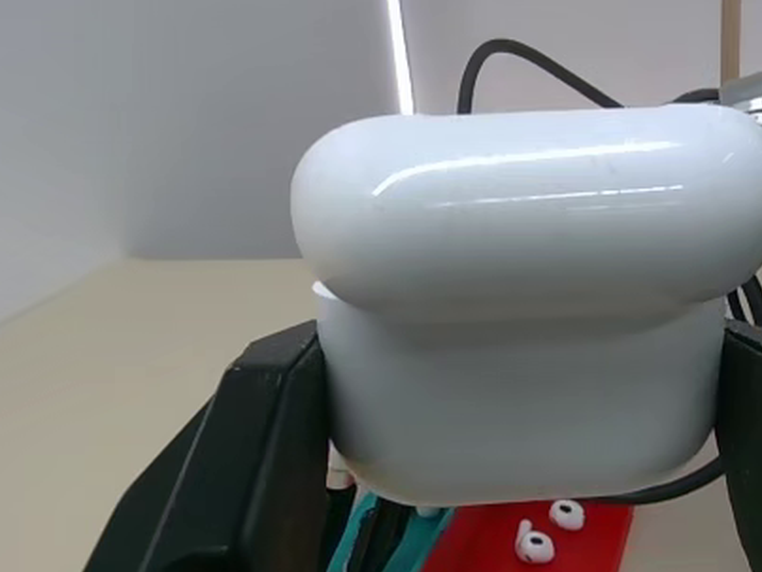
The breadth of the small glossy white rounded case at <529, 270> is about 1.8 inches.
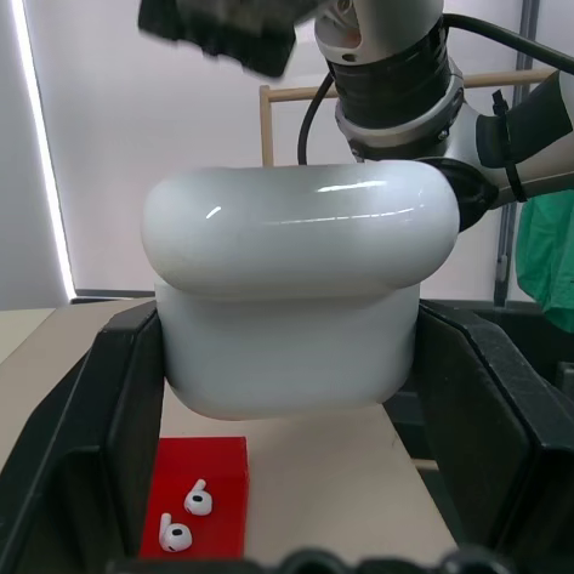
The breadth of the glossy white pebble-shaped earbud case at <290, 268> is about 1.8 inches.
